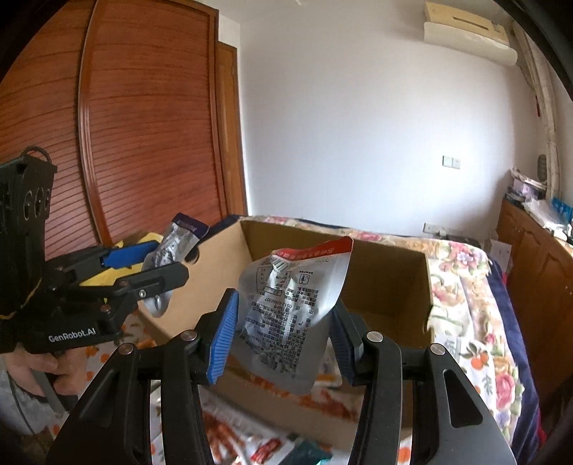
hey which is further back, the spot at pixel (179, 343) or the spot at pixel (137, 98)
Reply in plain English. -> Of the spot at pixel (179, 343) and the spot at pixel (137, 98), the camera is farther from the spot at pixel (137, 98).
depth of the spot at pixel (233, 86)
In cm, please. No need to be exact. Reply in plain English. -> The range from the camera to the spot at pixel (233, 86) is 172 centimetres.
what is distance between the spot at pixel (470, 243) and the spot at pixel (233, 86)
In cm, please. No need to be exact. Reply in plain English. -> The distance from the spot at pixel (470, 243) to the spot at pixel (233, 86) is 257 centimetres.
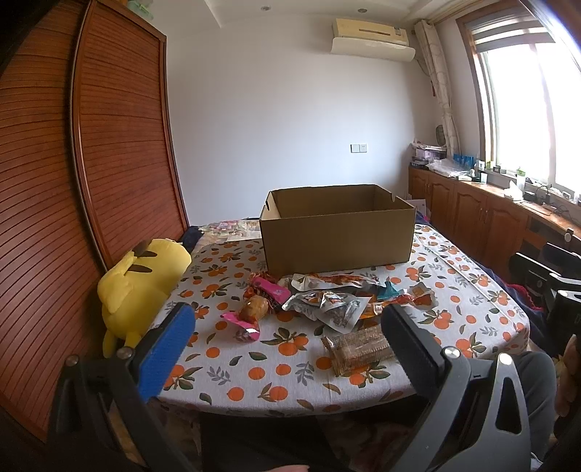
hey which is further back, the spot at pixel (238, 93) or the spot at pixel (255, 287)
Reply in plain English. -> Of the spot at pixel (238, 93) and the spot at pixel (255, 287), the camera is farther from the spot at pixel (238, 93).
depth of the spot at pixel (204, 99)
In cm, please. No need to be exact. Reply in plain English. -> The range from the camera to the spot at pixel (204, 99) is 178 centimetres.
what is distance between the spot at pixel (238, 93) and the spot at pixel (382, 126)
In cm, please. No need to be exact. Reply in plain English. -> The distance from the spot at pixel (238, 93) to the spot at pixel (382, 126) is 148 centimetres.
